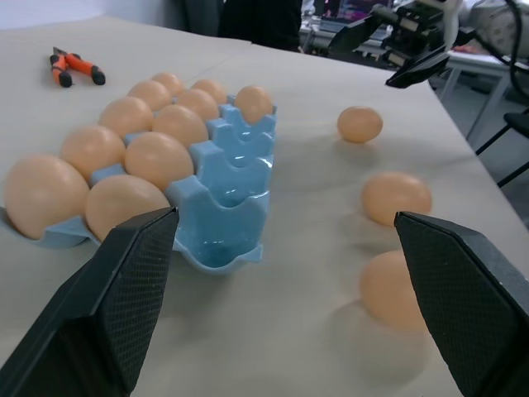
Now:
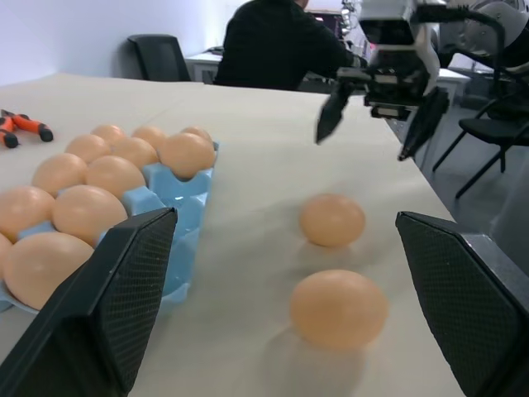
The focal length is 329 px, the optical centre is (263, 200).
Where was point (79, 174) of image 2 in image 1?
[146, 121]
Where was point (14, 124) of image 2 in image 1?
[66, 63]
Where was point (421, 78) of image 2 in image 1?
moved
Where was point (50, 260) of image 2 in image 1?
[128, 203]
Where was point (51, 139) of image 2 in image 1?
[103, 82]
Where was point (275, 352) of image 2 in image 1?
[339, 323]
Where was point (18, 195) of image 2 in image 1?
[92, 134]
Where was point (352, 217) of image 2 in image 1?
[422, 198]
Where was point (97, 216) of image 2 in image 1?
[168, 164]
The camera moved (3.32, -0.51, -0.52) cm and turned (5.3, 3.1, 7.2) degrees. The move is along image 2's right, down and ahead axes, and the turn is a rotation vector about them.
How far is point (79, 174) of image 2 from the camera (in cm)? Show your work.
Match in image 1: (146, 121)
Lens distortion: small
With the camera's turn undone = (146, 121) rotated by (-5.3, -3.1, -7.2) degrees = (120, 168)
Shift in x = 120 − 79 = 41 px
Pixels from centre = 120 − 263 = -143 px
Depth = (focal length × move right − pixels from centre × move ahead) / shift = (329 × 3.32 − (-143) × (-0.52)) / 41 = (1092.28 − 74.36) / 41 = 1017.92 / 41 = 24.8 cm
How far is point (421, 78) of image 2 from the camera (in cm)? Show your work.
Match in image 1: it moved, so can't triangulate
Estimated depth ≈ 27.3 cm
